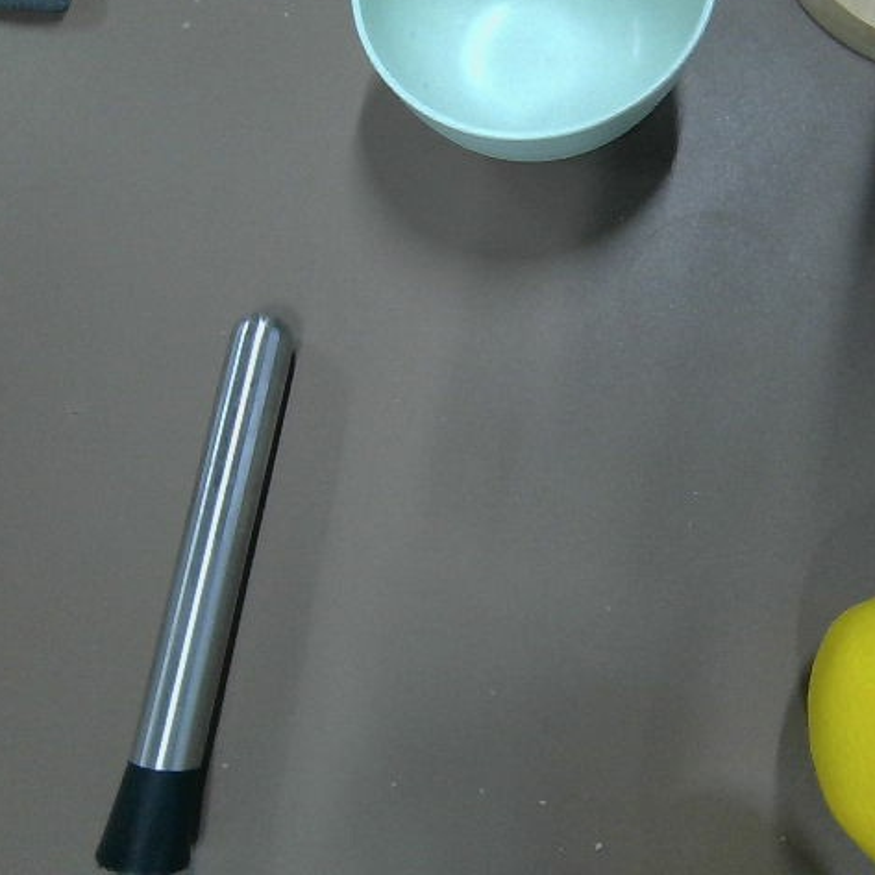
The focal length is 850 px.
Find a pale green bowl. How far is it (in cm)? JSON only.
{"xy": [518, 71], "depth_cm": 36.2}
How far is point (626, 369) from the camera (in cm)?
33.7
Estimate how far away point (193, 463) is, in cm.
34.8
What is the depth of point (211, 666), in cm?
31.6
